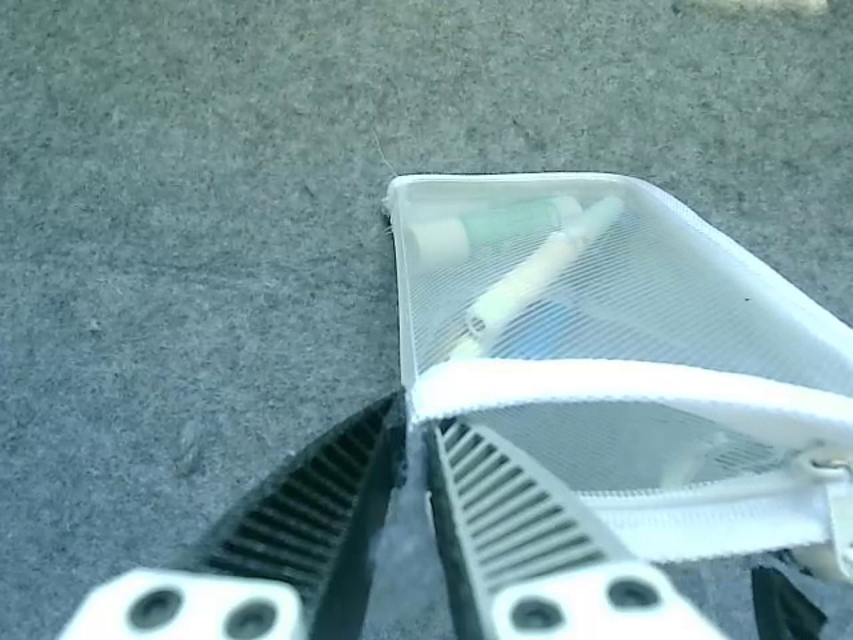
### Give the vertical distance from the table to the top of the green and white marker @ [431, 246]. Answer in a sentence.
It reaches 2.5cm.

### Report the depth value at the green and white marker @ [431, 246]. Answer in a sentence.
I'd estimate 28.4cm.

